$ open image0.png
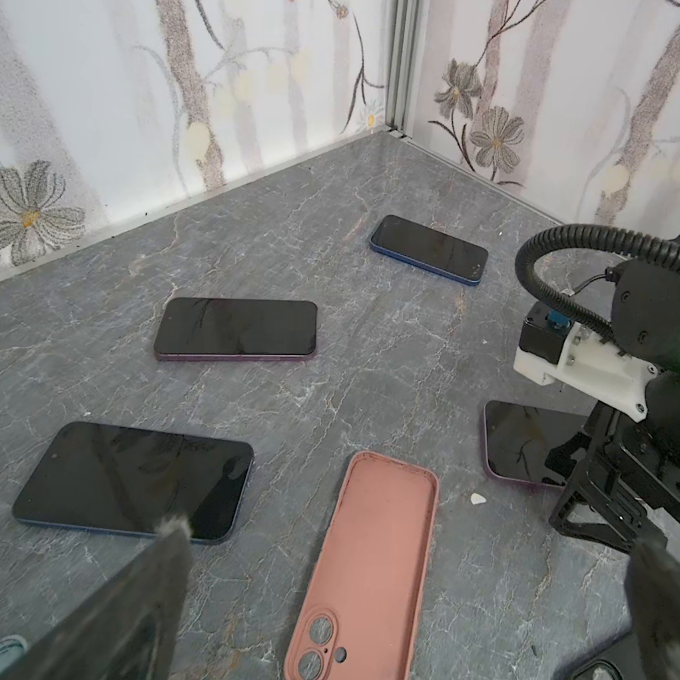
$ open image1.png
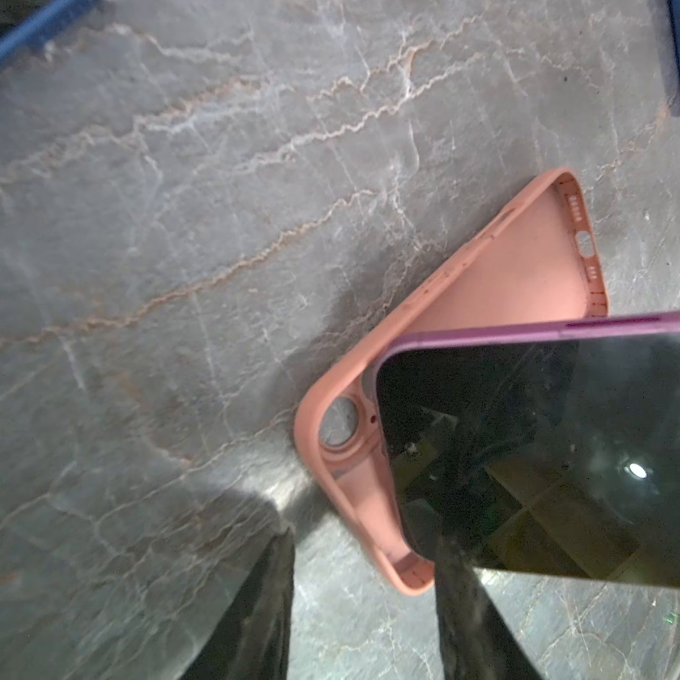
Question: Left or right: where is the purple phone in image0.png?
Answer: left

